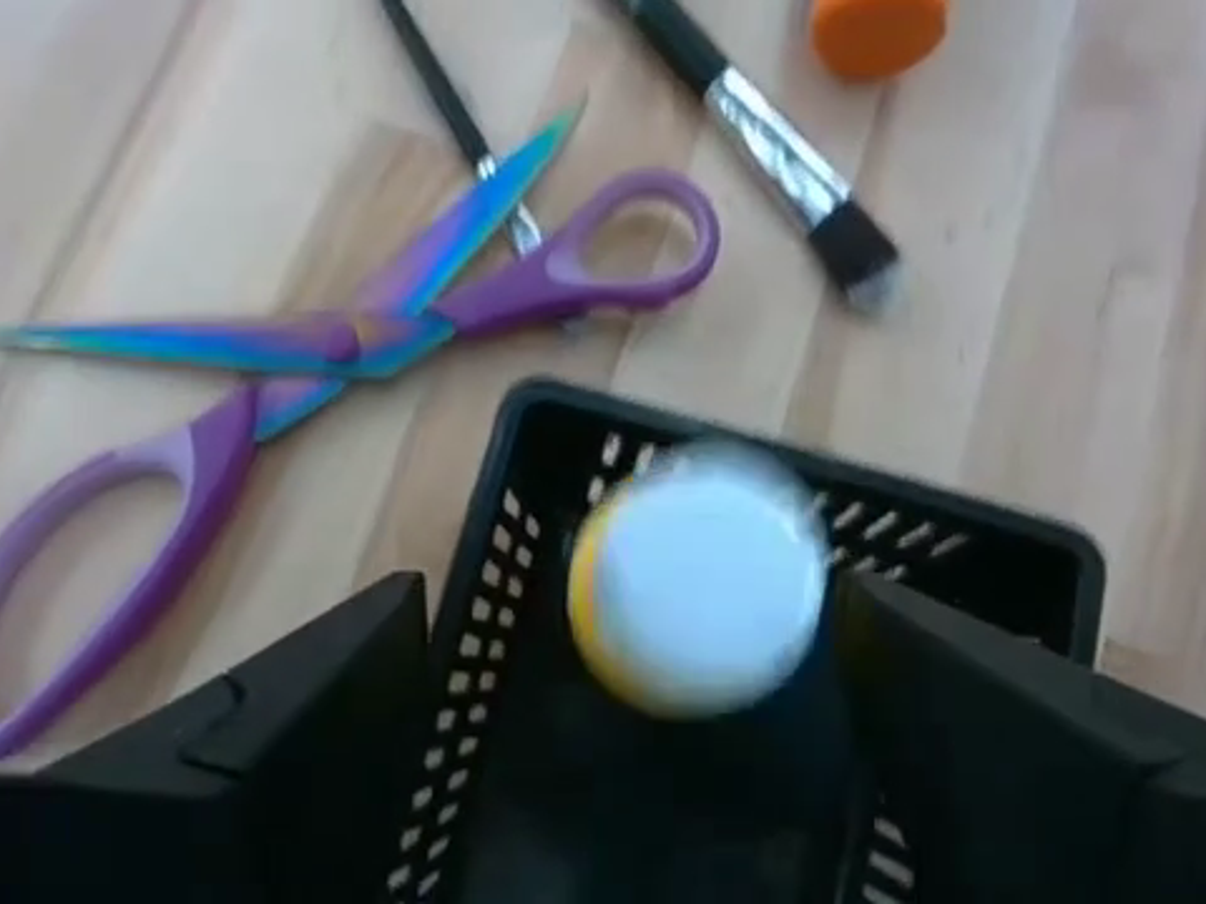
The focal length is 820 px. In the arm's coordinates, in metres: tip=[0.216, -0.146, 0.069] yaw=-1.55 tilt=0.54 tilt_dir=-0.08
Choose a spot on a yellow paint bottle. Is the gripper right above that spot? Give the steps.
Yellow paint bottle: pixel (697, 578)
Going straight down, the gripper lands at: (634, 601)
Gap right in the picture ≈ 0.004 m
Gap up in the picture ≈ 0.002 m
Picture right, in the arm's axes = (cos(yaw), sin(yaw)) = (cos(-1.55), sin(-1.55)) = (0.021, -1.000)
Picture up, in the arm's axes = (-sin(yaw), cos(yaw)) = (1.000, 0.021)
Move = gap right × picture right + gap up × picture up = 0.004 × (0.021, -1.000) + 0.002 × (1.000, 0.021) = (0.002, -0.004) m
Goal = tip + move = (0.216, -0.146) + (0.002, -0.004) = (0.218, -0.150) m
Distance to move = √(0.002² + (-0.004)²) = 0.004 m
Lined up (within 0.02 m)? 0.004 < 0.02, so yes
